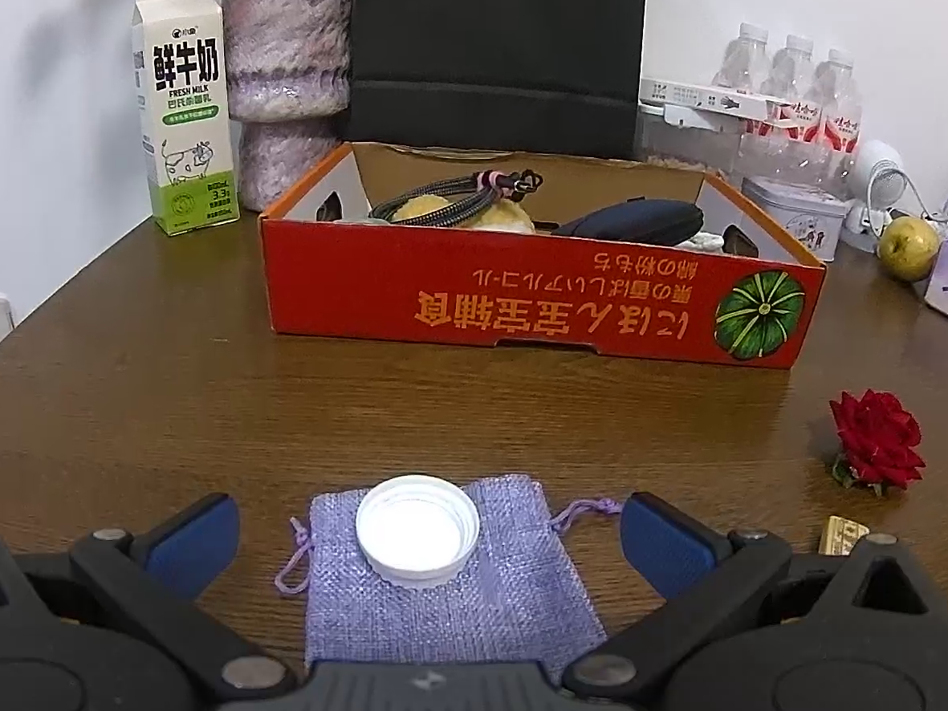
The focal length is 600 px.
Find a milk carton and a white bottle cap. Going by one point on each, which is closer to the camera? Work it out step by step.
Milk carton: pixel (185, 109), depth ≈ 45.8 cm
White bottle cap: pixel (418, 530), depth ≈ 19.1 cm
Depths: 19.1 < 45.8
Closer to the camera: white bottle cap
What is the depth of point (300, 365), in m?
0.32
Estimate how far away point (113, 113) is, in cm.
60.5
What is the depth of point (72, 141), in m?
0.62
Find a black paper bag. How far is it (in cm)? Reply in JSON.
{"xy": [498, 17], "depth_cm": 45.4}
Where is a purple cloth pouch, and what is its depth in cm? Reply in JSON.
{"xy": [446, 607], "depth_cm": 18.5}
